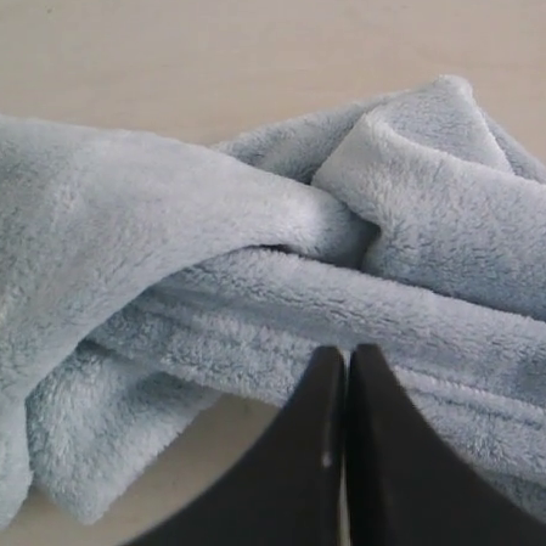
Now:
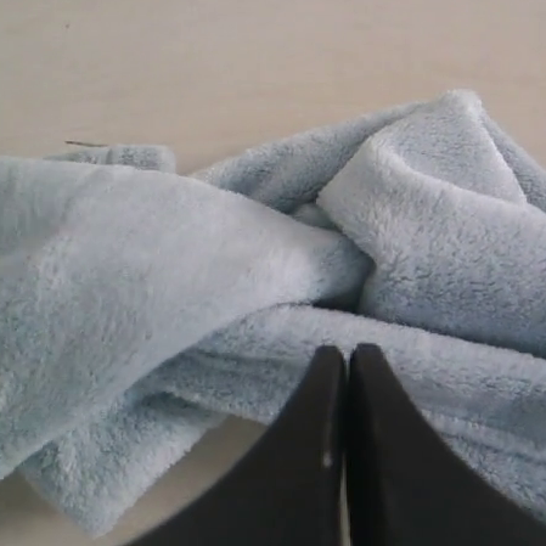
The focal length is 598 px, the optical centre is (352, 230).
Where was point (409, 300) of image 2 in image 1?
[411, 268]
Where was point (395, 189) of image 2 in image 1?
[394, 160]
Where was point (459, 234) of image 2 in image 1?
[460, 201]
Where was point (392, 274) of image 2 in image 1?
[394, 242]
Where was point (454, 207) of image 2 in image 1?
[454, 175]
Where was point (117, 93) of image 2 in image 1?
[107, 80]
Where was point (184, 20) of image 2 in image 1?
[173, 7]
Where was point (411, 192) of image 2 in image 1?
[410, 162]
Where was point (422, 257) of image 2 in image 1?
[425, 224]
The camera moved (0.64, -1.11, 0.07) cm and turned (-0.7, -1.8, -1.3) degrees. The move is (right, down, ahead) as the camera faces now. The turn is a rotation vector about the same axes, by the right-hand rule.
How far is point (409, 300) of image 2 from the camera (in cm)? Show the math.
Same point in image 1: (411, 268)
Lens distortion: small
Corrected for the turn = (411, 268) rotated by (0.7, 1.8, 1.3) degrees = (429, 262)
Parallax in y = 262 - 300 = -38 px
Pixels from centre = 262 - 230 = 32 px
Depth = (focal length * move down - pixels from centre * move ahead) / parallax = (598 * (-1.11) - 32 * 0.07) / (-38) = (-663.78 - 2.24) / (-38) = -666.02 / (-38) = 17.5 cm
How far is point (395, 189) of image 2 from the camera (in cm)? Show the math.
Same point in image 1: (394, 160)
Lens distortion: small
Corrected for the turn = (394, 160) rotated by (0.7, 1.8, 1.3) degrees = (415, 154)
Parallax in y = 154 - 189 = -35 px
Pixels from centre = 154 - 230 = -76 px
Depth = (focal length * move down - pixels from centre * move ahead) / parallax = (598 * (-1.11) - (-76) * 0.07) / (-35) = (-663.78 - (-5.32)) / (-35) = -658.46 / (-35) = 18.8 cm
